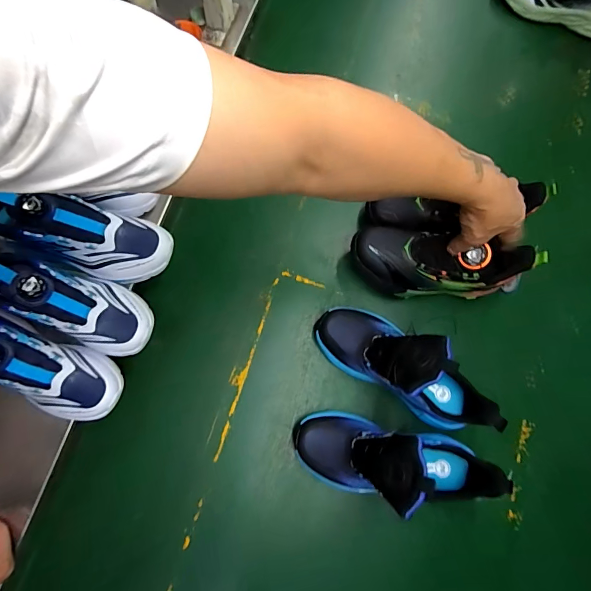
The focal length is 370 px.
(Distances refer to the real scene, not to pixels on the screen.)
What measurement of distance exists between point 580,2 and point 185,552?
1136 millimetres

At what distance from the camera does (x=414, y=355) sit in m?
0.46

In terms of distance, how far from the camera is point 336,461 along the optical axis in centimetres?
49.3

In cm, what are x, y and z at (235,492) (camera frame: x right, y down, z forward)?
(-8.6, 28.0, 53.2)

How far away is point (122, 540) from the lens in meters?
0.51

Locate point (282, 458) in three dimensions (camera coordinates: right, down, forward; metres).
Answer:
(-0.020, 0.236, 0.541)

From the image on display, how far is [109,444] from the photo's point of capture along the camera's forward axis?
0.55 m

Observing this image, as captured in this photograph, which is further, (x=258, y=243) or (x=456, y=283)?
(x=258, y=243)

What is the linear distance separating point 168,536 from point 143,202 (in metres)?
0.48

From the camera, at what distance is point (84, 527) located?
1.662 ft

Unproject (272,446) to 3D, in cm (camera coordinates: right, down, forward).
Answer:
(-3.5, 22.2, 54.7)

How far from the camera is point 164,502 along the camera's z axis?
0.53 meters

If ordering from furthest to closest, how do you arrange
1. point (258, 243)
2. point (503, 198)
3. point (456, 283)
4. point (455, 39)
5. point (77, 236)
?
point (455, 39) > point (258, 243) > point (456, 283) > point (77, 236) > point (503, 198)

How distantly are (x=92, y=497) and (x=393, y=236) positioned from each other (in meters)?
0.57

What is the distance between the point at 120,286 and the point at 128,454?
0.25 metres

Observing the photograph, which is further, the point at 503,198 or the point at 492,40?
the point at 492,40

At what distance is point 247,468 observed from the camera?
1.779 feet

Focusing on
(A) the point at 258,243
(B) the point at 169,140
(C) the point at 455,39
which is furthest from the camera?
(C) the point at 455,39

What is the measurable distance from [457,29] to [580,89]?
0.860 ft

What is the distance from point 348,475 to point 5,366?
44.4cm

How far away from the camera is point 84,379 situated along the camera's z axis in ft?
1.55

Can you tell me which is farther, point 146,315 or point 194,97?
point 146,315

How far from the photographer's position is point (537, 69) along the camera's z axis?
71.8 centimetres
